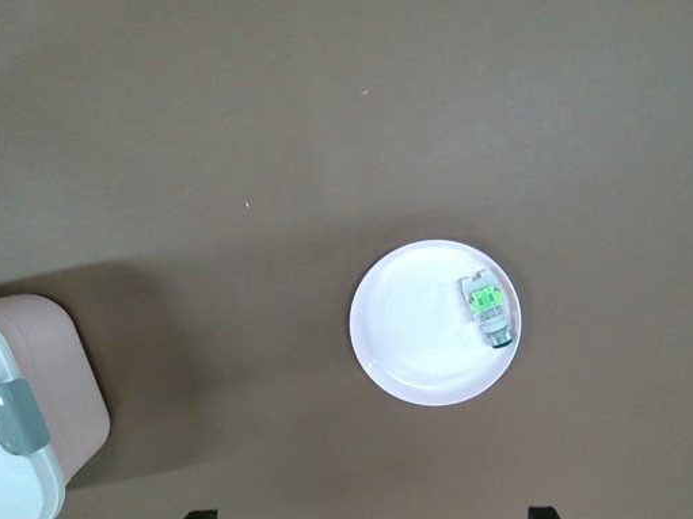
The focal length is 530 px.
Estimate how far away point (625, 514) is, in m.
0.641
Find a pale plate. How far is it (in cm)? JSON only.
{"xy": [419, 342], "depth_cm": 58.6}
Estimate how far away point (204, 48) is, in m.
0.514
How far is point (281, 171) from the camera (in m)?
0.544
